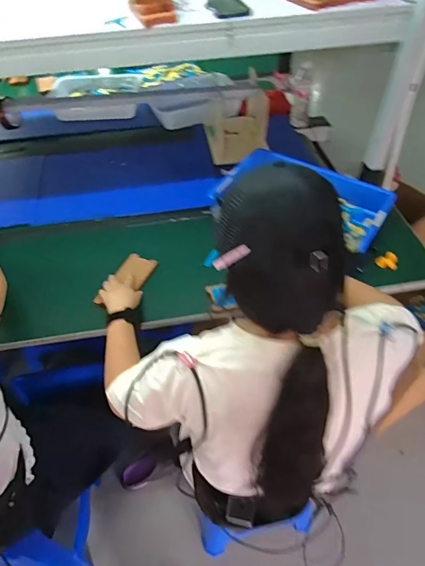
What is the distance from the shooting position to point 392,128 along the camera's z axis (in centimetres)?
109.3

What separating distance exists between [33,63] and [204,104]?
795 mm

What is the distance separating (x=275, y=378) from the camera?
0.549 meters

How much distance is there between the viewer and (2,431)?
0.807 m

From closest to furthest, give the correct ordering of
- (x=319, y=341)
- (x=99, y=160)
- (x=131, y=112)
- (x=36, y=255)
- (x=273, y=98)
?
1. (x=319, y=341)
2. (x=36, y=255)
3. (x=99, y=160)
4. (x=131, y=112)
5. (x=273, y=98)

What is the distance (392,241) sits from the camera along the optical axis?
3.543 feet

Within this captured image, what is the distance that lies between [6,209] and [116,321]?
725 millimetres

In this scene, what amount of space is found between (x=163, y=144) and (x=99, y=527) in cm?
136.4

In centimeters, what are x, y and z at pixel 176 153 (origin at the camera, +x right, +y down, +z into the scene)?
(-13.1, -46.9, 142.7)

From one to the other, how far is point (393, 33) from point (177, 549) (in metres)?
1.595

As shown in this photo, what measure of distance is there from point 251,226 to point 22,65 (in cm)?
70.0

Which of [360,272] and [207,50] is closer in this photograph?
[207,50]

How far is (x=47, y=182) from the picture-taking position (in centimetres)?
137.7

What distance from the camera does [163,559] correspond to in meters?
1.269

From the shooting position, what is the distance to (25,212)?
1248mm

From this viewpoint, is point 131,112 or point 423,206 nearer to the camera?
point 131,112

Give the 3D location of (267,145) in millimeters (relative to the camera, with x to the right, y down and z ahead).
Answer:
(198, -499, 1423)

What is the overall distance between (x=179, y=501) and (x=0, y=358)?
0.927 m

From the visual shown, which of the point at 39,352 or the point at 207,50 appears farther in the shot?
the point at 39,352

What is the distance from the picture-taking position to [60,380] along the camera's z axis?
1652 mm

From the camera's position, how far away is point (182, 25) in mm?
856

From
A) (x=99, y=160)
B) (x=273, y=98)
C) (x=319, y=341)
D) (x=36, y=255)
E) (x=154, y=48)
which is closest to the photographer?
(x=319, y=341)

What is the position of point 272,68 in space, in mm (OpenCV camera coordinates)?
(293, -1050, 1920)
